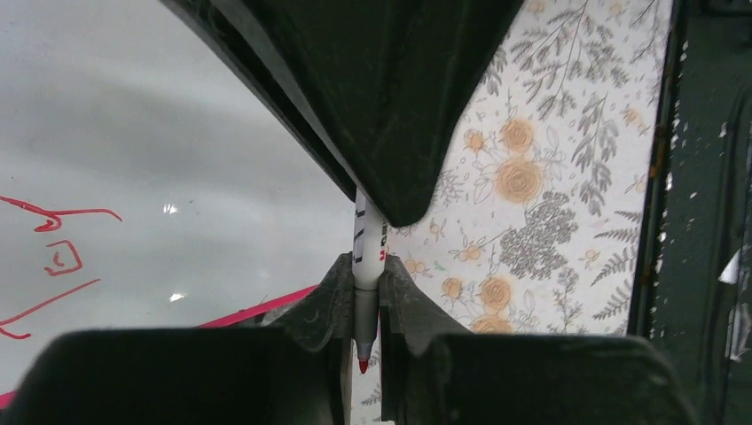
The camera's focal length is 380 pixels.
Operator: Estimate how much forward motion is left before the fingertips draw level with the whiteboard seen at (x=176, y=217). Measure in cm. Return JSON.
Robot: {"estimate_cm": 7.4}
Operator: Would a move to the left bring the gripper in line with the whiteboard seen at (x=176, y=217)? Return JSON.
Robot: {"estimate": true}
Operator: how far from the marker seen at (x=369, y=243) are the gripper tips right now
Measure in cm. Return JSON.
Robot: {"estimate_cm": 4.1}
